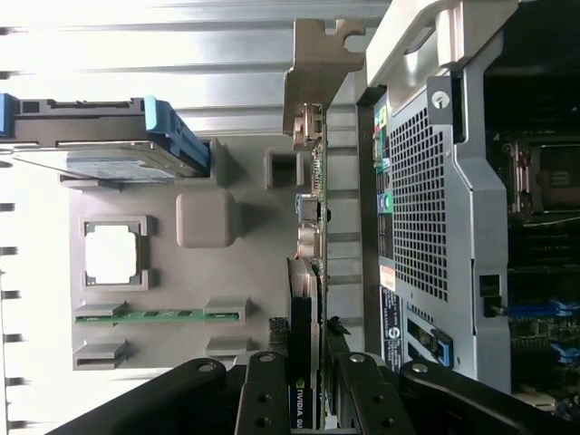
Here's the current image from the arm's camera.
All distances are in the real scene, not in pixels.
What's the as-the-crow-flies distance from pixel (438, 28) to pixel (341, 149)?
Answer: About 0.161 m.
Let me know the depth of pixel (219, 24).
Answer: That's 0.327 m.
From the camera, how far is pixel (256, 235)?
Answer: Maybe 0.327 m.
